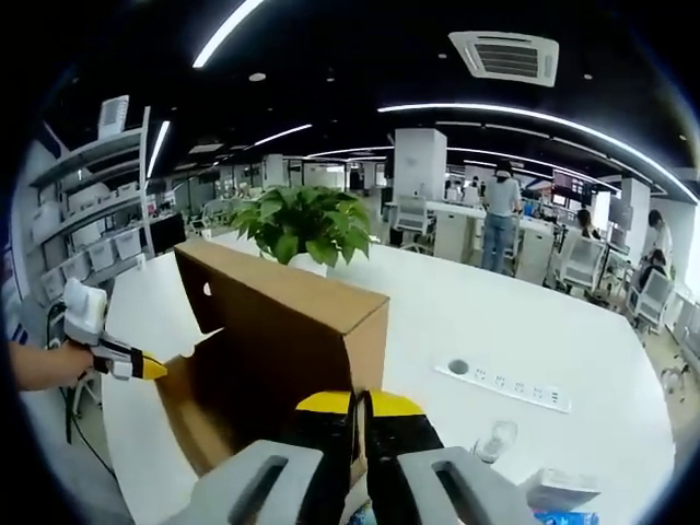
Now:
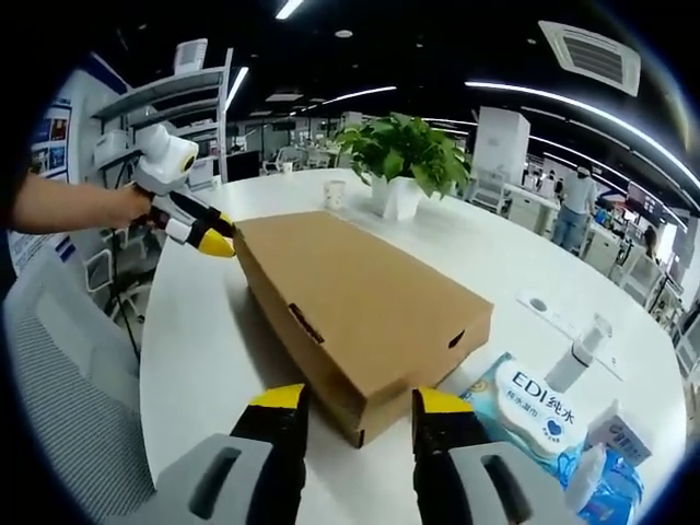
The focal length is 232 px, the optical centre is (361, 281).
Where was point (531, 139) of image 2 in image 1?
[449, 151]
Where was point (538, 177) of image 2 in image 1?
[461, 186]
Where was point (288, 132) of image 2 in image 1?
[213, 184]
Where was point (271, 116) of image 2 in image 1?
[196, 168]
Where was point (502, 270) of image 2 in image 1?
[417, 334]
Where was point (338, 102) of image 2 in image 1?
[257, 147]
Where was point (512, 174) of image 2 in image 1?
[433, 191]
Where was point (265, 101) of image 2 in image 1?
[188, 153]
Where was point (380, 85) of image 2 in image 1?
[295, 125]
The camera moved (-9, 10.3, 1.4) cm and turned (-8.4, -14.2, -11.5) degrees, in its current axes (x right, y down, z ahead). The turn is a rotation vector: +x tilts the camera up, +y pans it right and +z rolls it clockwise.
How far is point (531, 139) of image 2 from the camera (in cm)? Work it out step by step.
Same point in image 1: (449, 151)
Lens distortion: too large to triangulate
Depth ≈ 396.7 cm
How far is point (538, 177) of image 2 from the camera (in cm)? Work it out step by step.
Same point in image 1: (461, 186)
Lens distortion: too large to triangulate
Depth ≈ 369.9 cm
